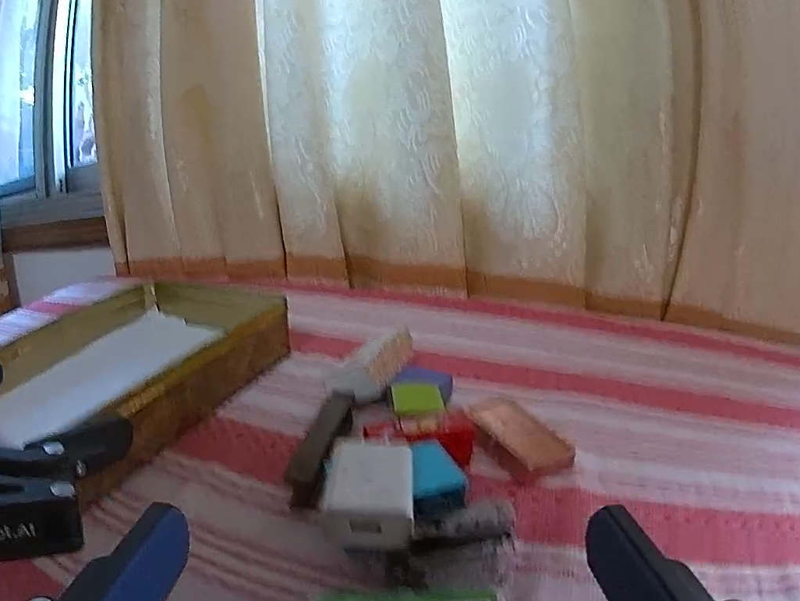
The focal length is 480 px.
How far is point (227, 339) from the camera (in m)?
0.337
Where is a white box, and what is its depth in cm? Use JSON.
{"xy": [366, 502], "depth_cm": 18.3}
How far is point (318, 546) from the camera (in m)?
0.226
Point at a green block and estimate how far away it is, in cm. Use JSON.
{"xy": [413, 400], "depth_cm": 30.1}
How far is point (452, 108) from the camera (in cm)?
50.0
